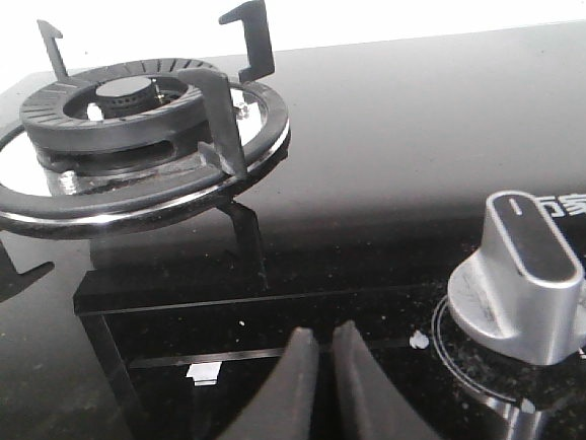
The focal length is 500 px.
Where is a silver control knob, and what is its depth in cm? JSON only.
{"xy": [521, 298], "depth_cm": 13.5}
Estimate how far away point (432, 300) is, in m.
0.18
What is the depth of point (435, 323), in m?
0.17
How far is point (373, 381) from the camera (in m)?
0.08
